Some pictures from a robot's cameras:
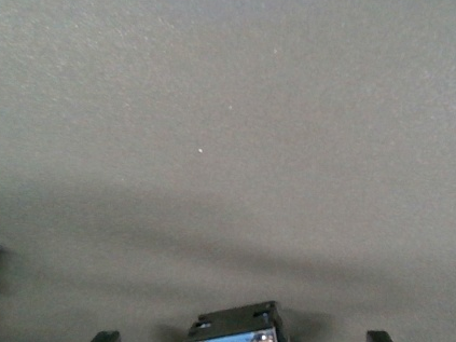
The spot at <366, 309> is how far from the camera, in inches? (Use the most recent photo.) 6.4 inches
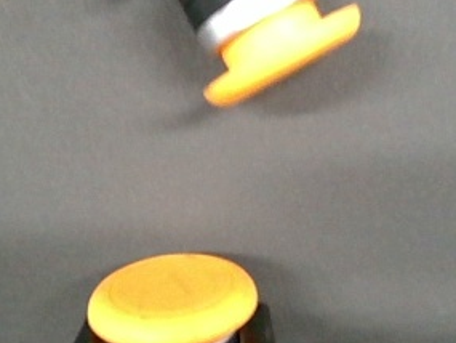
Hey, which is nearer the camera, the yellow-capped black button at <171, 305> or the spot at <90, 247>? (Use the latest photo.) the yellow-capped black button at <171, 305>
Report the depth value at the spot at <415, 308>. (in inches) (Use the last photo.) 6.6 inches
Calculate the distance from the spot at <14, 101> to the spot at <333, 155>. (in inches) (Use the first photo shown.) 5.1 inches
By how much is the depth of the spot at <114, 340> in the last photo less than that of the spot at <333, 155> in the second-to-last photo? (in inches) 0.8 inches
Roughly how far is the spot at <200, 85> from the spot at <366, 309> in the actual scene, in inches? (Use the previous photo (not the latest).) 4.4 inches
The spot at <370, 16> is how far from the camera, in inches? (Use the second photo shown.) 6.1 inches
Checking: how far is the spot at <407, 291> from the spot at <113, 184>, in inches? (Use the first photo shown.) 4.9 inches
